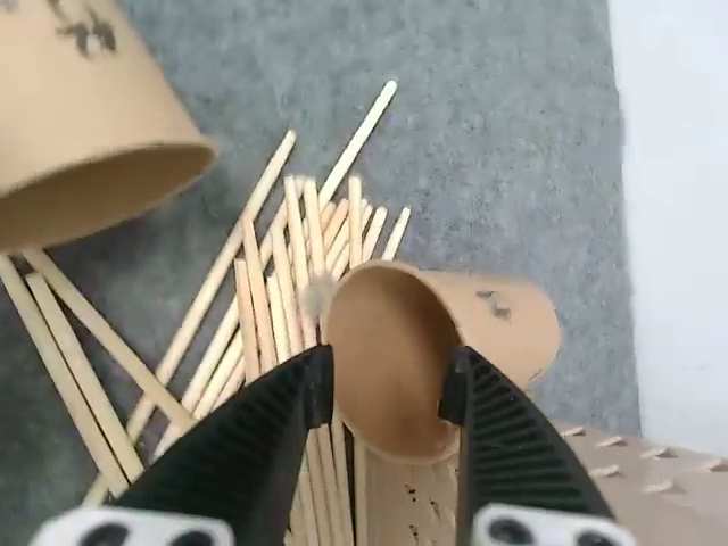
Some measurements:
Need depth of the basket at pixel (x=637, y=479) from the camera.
14.4 cm.

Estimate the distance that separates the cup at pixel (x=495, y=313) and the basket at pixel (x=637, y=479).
7.1 cm.

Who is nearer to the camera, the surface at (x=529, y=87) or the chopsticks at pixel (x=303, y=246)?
The chopsticks at pixel (x=303, y=246).

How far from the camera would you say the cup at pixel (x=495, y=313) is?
19.3 cm.

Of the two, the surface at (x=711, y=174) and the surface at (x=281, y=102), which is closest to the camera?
The surface at (x=281, y=102).

